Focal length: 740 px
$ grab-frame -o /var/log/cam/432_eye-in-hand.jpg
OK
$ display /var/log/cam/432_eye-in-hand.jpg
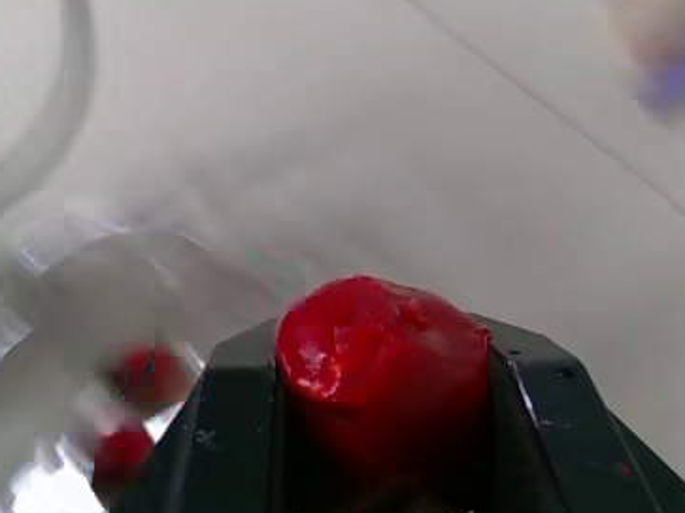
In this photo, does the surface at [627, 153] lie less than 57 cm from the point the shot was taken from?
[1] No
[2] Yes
[2] Yes
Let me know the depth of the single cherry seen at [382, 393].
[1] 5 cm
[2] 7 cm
[2] 7 cm
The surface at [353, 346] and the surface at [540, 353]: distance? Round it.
2 cm
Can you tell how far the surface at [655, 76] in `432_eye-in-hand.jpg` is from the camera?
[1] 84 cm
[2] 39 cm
[2] 39 cm
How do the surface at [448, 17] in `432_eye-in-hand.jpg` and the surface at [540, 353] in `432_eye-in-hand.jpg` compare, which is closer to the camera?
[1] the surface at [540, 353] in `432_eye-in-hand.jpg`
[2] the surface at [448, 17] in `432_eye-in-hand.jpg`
[1] the surface at [540, 353] in `432_eye-in-hand.jpg`
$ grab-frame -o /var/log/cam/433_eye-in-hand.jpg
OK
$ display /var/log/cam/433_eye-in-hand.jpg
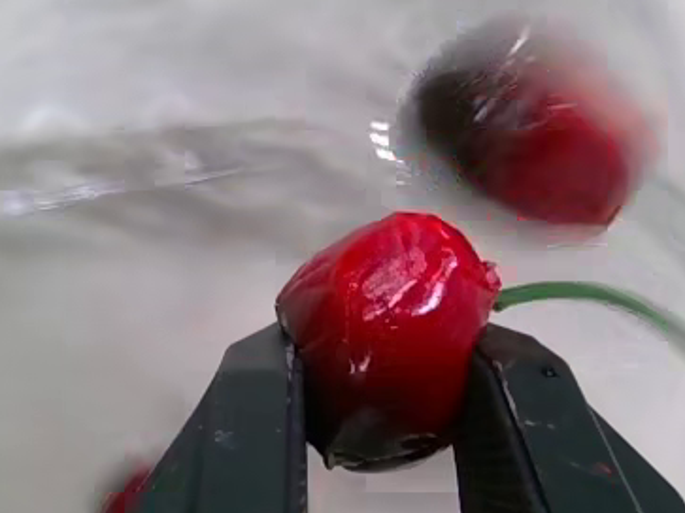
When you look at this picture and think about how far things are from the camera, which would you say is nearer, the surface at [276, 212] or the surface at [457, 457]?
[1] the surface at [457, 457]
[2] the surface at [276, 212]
[1] the surface at [457, 457]
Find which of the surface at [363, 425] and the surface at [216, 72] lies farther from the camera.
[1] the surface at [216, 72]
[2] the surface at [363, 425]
[1] the surface at [216, 72]
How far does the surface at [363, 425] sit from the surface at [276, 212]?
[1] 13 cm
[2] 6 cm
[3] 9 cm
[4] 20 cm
[3] 9 cm
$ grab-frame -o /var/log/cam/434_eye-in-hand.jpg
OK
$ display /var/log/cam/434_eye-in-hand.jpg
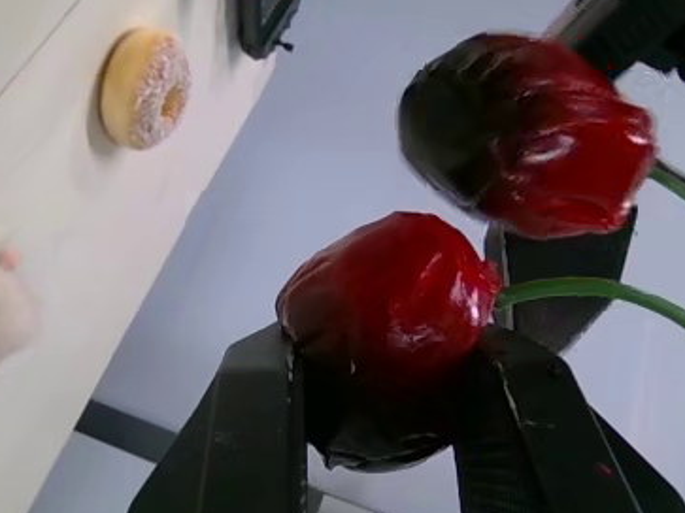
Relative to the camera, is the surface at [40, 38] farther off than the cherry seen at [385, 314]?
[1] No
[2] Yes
[2] Yes
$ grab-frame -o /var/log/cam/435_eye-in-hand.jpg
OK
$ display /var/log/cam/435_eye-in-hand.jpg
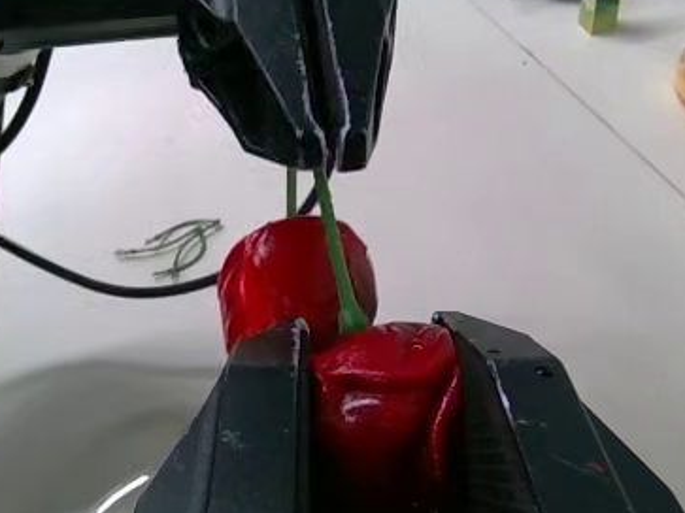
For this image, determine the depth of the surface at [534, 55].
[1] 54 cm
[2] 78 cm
[1] 54 cm
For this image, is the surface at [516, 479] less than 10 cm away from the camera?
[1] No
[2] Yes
[2] Yes
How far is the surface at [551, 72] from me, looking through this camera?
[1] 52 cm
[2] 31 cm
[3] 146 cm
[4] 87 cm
[1] 52 cm
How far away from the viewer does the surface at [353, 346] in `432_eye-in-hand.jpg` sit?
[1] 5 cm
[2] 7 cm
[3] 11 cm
[2] 7 cm
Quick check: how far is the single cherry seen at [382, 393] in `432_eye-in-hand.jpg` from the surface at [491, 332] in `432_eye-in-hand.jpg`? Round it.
2 cm
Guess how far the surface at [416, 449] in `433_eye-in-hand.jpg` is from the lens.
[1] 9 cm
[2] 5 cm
[1] 9 cm
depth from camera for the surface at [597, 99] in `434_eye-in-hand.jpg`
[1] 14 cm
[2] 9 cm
[2] 9 cm
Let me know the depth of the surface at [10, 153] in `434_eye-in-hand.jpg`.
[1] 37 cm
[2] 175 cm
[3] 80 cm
[1] 37 cm
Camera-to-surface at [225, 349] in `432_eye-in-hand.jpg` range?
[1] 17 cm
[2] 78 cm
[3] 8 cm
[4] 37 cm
[3] 8 cm
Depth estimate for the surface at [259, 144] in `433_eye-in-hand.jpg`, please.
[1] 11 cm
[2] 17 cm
[2] 17 cm
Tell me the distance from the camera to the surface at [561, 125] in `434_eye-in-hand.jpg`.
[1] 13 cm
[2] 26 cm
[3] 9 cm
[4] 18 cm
[3] 9 cm
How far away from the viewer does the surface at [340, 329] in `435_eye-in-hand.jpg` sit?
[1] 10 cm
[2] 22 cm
[1] 10 cm
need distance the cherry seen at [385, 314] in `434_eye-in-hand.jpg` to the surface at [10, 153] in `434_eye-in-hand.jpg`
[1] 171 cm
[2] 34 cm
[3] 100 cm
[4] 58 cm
[2] 34 cm
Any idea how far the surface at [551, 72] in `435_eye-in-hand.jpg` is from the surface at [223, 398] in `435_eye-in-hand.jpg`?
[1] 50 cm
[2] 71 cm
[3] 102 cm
[1] 50 cm
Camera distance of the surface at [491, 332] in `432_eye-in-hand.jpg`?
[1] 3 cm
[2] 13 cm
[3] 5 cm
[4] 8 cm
[4] 8 cm
